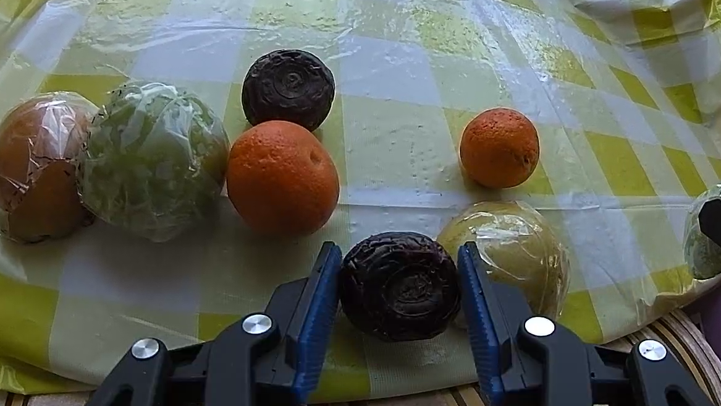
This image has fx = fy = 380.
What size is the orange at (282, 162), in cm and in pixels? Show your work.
Real span ≈ 3.8 cm
Edges: (282, 120), (282, 234)
Span in the image = 234 - 120 = 114 px
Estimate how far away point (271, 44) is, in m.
0.200
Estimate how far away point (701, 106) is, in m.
0.377
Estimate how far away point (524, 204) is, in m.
0.183
